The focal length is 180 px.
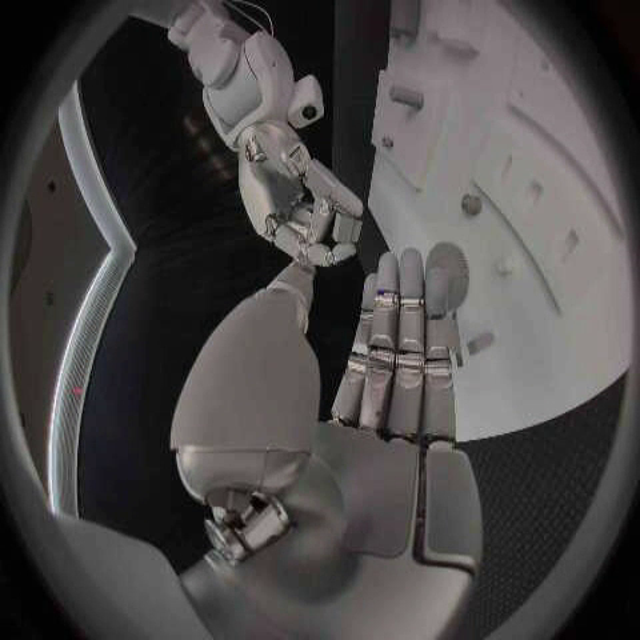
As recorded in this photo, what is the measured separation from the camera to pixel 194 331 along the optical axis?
76.4 cm

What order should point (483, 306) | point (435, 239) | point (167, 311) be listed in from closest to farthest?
point (483, 306) → point (435, 239) → point (167, 311)

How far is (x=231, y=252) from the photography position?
103.2cm

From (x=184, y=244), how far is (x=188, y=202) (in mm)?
321

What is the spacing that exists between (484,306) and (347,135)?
441 millimetres

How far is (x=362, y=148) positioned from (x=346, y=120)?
11.5 cm

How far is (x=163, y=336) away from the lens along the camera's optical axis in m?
0.739

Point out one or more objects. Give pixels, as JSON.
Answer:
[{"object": "gear", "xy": [448, 274]}]

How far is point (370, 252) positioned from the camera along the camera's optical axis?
40.7 cm

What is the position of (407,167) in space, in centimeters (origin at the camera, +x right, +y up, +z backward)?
(10.7, 15.5, -19.0)

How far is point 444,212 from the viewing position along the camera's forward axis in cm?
16.1

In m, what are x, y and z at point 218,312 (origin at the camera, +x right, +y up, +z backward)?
(-0.526, 0.021, -0.818)

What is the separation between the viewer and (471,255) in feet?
0.453

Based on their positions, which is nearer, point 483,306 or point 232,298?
point 483,306

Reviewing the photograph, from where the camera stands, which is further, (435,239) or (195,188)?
(195,188)

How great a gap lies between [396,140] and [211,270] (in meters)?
1.102

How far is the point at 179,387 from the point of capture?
62.4 cm

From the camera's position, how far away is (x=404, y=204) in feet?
0.760
